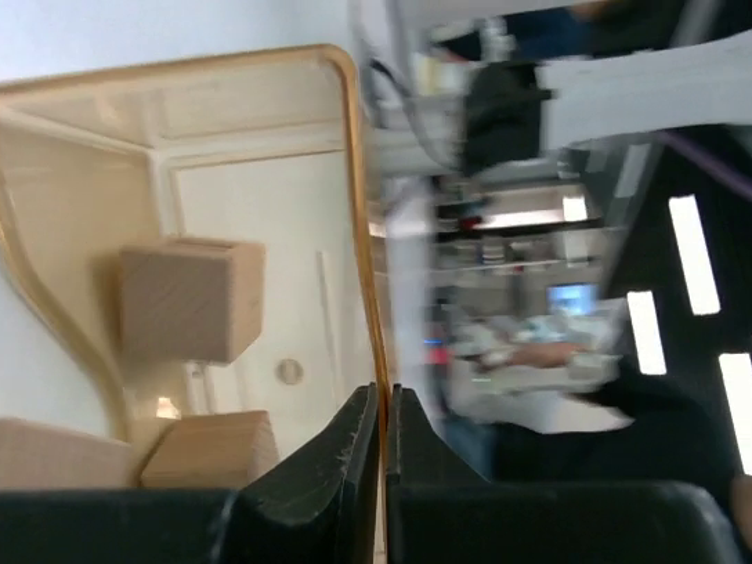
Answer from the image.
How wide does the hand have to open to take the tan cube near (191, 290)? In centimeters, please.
3.9 centimeters

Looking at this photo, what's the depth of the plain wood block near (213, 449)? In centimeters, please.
16.3 centimeters

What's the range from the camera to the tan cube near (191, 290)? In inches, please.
6.0 inches

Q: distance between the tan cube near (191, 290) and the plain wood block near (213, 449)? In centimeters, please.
4.8 centimeters

